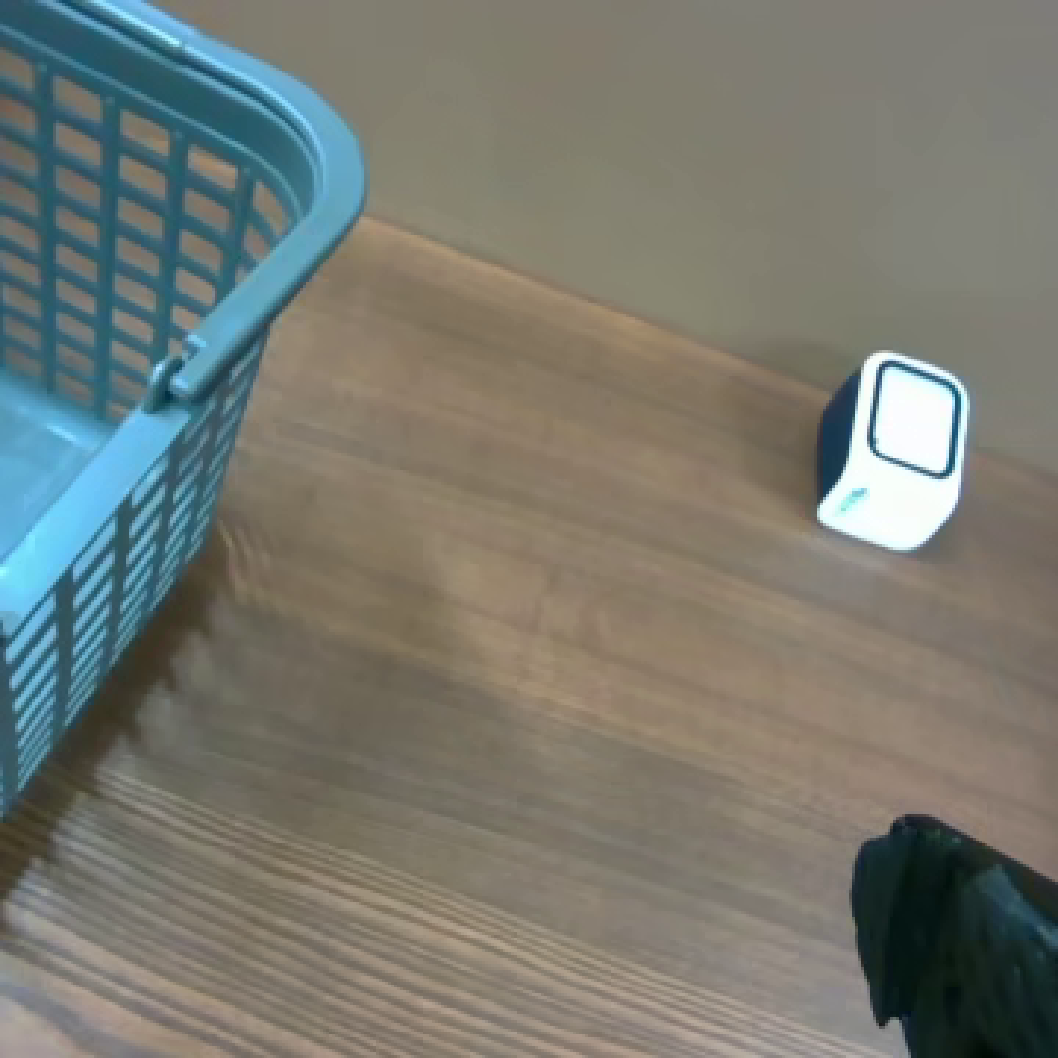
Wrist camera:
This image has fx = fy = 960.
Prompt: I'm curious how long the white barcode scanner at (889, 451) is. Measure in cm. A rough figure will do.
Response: around 14cm

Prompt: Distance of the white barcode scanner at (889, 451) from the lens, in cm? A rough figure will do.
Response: Approximately 69cm.

